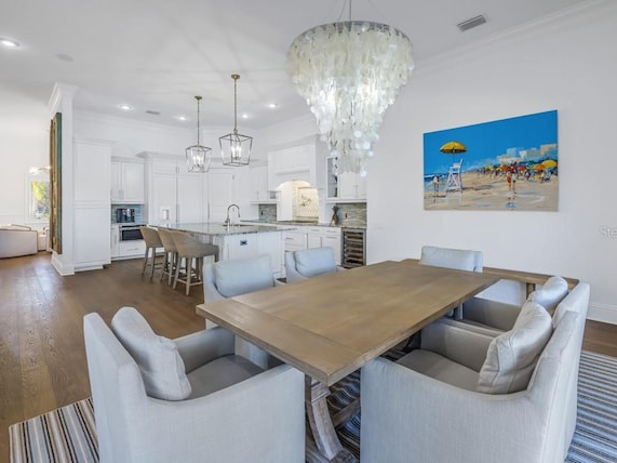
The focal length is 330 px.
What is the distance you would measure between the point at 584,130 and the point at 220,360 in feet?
12.8

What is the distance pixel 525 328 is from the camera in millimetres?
1110

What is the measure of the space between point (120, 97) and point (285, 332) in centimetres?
608

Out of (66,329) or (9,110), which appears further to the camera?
(9,110)

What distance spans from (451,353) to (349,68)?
188 cm

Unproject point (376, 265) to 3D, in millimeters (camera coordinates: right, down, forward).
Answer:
(558, 277, 2682)

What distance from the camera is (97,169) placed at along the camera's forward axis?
628 cm

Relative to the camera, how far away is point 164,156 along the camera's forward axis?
724cm

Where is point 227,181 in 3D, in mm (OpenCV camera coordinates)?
(-1946, -1213, 8028)

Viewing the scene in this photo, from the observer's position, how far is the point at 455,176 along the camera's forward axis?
4101 millimetres

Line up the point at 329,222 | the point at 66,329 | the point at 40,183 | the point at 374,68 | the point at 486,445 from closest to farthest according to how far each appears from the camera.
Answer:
the point at 486,445, the point at 374,68, the point at 66,329, the point at 329,222, the point at 40,183

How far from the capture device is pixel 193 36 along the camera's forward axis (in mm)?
3704

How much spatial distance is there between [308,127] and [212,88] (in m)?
2.18

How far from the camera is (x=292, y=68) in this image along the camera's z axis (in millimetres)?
2532

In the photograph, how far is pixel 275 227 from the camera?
490cm

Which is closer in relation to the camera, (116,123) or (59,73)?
(59,73)

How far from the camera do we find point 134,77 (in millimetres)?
4887

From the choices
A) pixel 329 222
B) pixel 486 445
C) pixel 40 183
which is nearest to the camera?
pixel 486 445

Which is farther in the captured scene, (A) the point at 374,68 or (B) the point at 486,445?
(A) the point at 374,68

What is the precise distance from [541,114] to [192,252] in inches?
173

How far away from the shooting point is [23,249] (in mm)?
7946

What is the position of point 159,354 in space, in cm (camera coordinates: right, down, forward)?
(-48, 40, 109)

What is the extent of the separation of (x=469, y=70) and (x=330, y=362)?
164 inches
